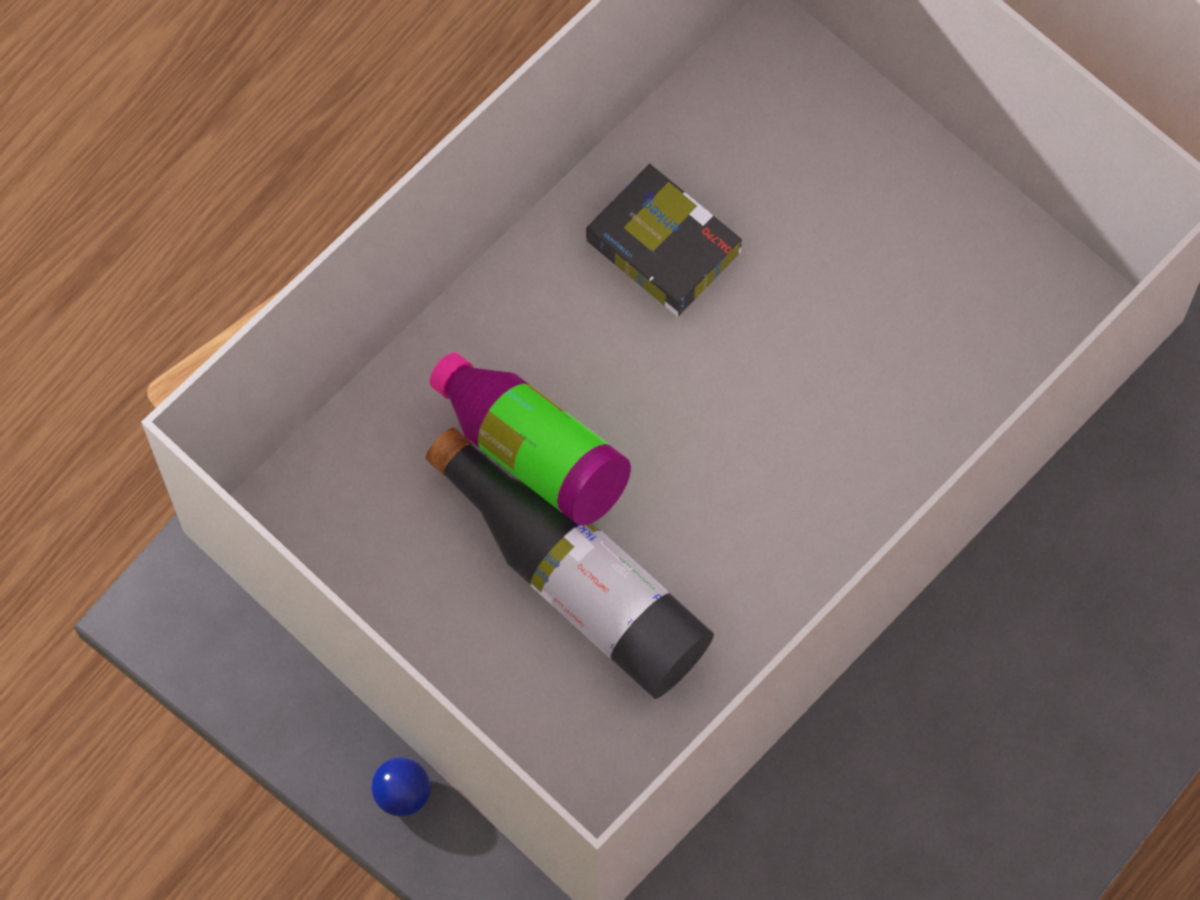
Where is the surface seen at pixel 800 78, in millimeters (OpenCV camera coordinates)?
(146, -271, 2433)

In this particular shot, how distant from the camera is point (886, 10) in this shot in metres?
2.346

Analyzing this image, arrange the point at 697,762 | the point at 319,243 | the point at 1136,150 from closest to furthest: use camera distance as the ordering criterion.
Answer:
the point at 697,762 < the point at 1136,150 < the point at 319,243

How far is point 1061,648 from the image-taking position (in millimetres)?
2287

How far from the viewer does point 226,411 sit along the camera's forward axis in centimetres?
220.5

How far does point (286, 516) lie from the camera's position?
2.320 meters

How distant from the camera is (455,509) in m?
2.321

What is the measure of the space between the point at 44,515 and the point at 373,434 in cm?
79.0

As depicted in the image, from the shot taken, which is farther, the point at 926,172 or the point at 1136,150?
the point at 926,172

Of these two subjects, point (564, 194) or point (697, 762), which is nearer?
point (697, 762)

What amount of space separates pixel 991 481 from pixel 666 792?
1.054ft

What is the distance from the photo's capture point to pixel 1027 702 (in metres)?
2.275

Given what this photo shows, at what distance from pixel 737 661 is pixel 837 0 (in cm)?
48.7

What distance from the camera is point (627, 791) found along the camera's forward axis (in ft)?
7.387

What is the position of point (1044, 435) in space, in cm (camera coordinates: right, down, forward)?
(29.9, -1.0, 224.3)

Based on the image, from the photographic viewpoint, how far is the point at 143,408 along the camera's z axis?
3081 mm

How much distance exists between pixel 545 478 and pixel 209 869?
33.06 inches
